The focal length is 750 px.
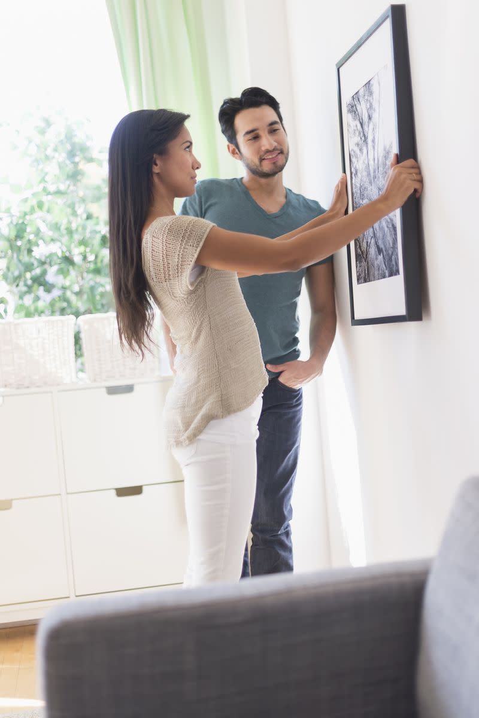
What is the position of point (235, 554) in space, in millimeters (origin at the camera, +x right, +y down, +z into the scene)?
(-8, 419, 1604)

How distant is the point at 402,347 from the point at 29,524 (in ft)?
5.48

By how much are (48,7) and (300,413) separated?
6.47 ft

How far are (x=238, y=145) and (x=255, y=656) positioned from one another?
5.26 ft

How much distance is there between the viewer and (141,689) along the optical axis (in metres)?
0.81

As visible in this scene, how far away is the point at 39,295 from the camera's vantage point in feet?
9.84

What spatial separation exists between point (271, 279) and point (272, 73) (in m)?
0.82

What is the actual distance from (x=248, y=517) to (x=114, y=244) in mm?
658

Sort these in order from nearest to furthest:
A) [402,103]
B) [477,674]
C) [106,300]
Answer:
[477,674]
[402,103]
[106,300]

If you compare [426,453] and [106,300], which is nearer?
[426,453]

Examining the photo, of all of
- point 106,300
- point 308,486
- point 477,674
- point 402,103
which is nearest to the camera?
point 477,674

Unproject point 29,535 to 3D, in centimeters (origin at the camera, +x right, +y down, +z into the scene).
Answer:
(-76, 64, 271)

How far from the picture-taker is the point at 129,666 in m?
0.81

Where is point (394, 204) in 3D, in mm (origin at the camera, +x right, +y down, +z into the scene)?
(298, -295, 1433)

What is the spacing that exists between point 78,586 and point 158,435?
0.62m

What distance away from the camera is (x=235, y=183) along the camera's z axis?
2.13 m

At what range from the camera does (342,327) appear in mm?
2166

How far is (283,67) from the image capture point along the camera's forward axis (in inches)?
97.0

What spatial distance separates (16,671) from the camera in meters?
2.41

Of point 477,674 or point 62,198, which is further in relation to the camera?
point 62,198

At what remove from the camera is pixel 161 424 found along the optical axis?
2736 mm

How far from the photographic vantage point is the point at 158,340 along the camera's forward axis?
9.42 ft
